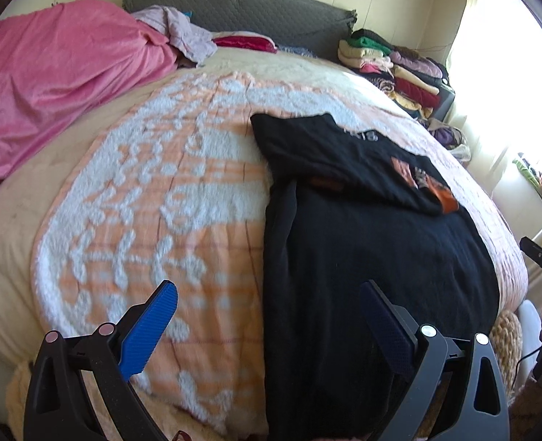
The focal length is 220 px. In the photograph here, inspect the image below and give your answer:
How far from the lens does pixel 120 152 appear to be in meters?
0.245

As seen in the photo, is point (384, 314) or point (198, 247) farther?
point (198, 247)

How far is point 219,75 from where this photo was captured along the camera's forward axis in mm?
584

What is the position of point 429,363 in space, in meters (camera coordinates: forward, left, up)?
(0.045, -0.049, -0.044)

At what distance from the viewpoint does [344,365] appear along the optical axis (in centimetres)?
13.8

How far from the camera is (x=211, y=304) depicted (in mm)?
153

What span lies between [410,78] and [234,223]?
79.78 inches

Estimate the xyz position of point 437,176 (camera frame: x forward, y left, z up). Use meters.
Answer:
(0.368, -0.350, 0.093)

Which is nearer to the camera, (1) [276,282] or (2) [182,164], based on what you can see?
(1) [276,282]

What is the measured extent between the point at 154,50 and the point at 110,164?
501 millimetres

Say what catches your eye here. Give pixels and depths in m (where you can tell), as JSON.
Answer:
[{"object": "pink quilt", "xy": [48, 81]}, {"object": "orange-and-white blanket", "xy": [165, 208], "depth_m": 0.196}]

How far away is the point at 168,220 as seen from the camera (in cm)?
18.6

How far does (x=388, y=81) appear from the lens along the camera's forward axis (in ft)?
4.435

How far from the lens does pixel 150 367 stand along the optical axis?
0.117m

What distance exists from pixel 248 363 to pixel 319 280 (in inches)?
3.30

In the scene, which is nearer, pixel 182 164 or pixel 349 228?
pixel 349 228

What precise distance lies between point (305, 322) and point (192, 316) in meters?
0.082

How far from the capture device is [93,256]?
146 mm
